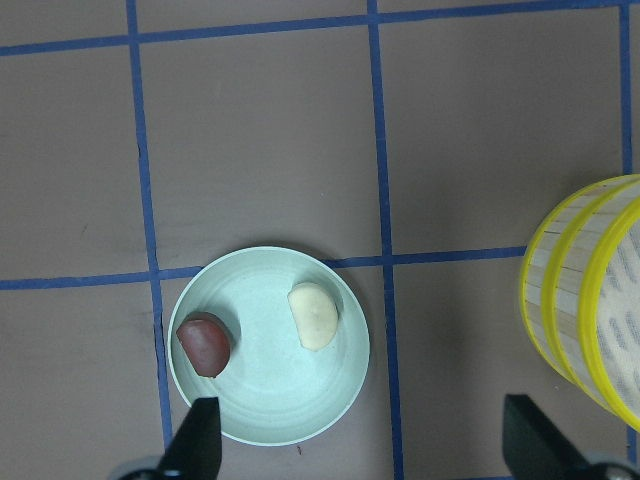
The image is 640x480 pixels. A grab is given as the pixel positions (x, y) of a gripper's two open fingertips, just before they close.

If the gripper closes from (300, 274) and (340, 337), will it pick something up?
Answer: Yes

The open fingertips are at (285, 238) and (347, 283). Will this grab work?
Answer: No

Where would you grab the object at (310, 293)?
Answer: [[286, 319], [346, 301]]

